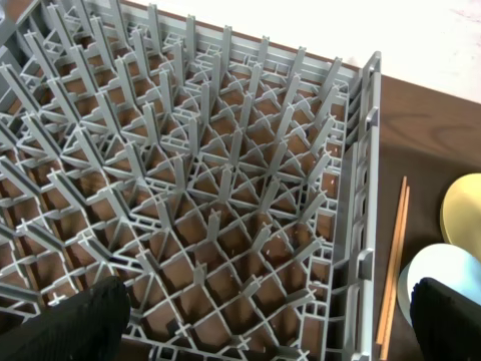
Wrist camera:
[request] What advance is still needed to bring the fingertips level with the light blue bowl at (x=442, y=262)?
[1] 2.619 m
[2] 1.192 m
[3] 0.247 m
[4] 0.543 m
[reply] 3
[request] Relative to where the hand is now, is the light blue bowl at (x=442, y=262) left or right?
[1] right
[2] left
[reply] 1
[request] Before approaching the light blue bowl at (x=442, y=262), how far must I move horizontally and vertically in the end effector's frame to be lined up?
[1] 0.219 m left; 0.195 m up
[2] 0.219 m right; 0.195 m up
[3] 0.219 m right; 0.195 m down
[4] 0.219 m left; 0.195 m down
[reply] 3
